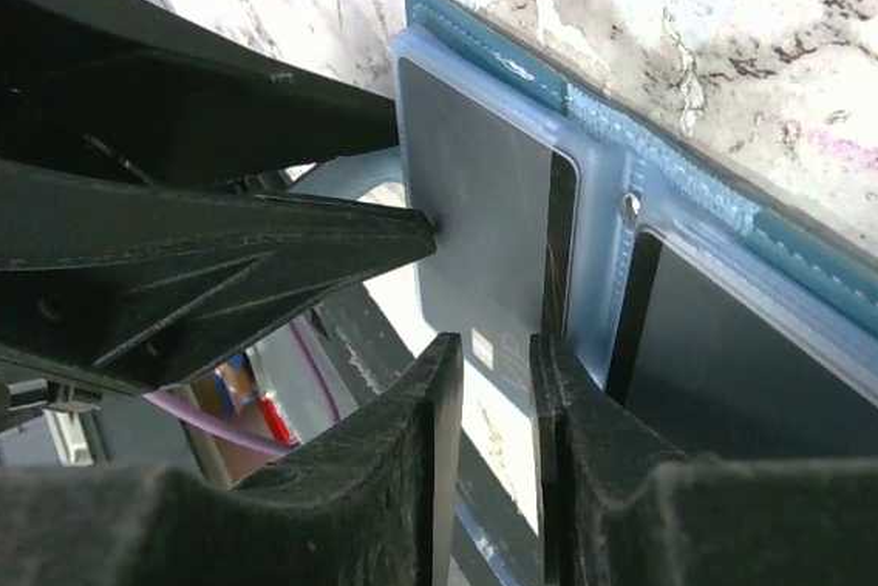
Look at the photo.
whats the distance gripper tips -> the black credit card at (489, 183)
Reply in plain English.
My estimate: 3.6 cm.

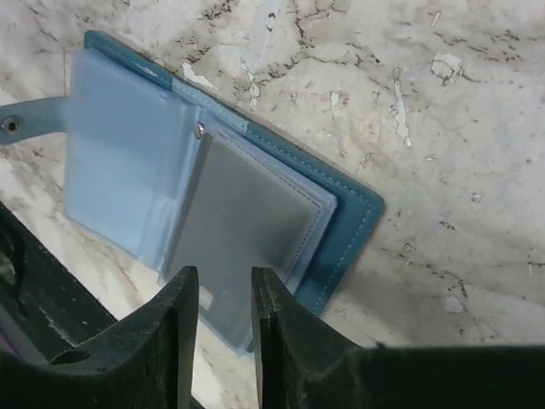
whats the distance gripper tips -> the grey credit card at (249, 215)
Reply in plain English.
My estimate: 2.8 cm.

